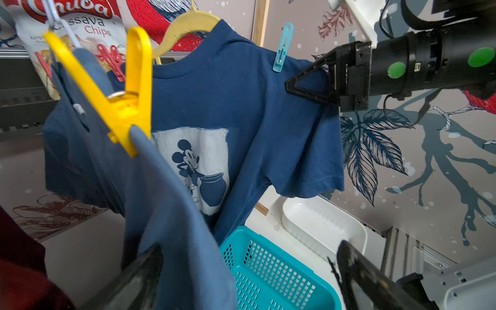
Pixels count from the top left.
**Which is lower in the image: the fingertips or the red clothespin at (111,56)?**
The fingertips are lower in the image.

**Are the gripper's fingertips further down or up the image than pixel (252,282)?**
The gripper's fingertips are further up in the image.

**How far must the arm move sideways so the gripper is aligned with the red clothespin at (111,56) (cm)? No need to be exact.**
Best guess: 27 centimetres left.

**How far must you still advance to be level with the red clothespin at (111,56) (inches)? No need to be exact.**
Around 13 inches to go.

